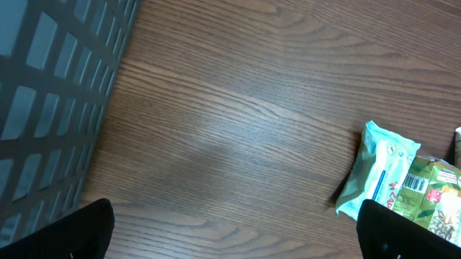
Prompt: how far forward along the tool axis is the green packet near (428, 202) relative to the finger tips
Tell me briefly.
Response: About 6.0 inches.

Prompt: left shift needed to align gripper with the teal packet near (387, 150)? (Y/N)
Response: N

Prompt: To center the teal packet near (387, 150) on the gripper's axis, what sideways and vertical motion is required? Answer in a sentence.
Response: Move the gripper 7.5 inches right and 2.9 inches down.

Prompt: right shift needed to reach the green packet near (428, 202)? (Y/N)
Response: Y

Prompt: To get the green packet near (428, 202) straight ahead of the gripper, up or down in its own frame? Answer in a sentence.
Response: Move the gripper down.

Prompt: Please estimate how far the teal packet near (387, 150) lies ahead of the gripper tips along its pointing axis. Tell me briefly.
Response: 6.8 inches or so.

